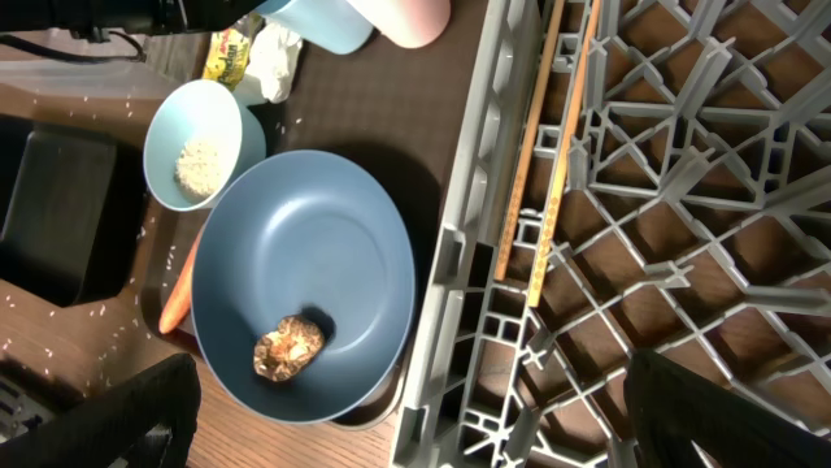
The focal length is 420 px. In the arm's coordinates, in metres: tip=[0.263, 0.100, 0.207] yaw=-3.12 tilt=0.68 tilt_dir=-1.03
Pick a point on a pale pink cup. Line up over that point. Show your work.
Pale pink cup: at (410, 20)
Where the gripper would land: (525, 328)
Gap right in the image: about -0.068 m
Gap up in the image: about 0.218 m
Image right, in the arm's axes = (cos(yaw), sin(yaw)) = (cos(-3.12), sin(-3.12)) = (-1.000, -0.022)
Image up, in the arm's axes = (-sin(yaw), cos(yaw)) = (0.022, -1.000)
Move = gap right * image right + gap up * image up = -0.068 * (-1.000, -0.022) + 0.218 * (0.022, -1.000) = (0.073, -0.217) m
Target = tip + move = (0.263, 0.100) + (0.073, -0.217) = (0.336, -0.117) m
Distance to move = sqrt(0.073^2 + (-0.217)^2) = 0.229 m
Lined up before moving (within 0.02 m)? 0.229 >= 0.02, so no
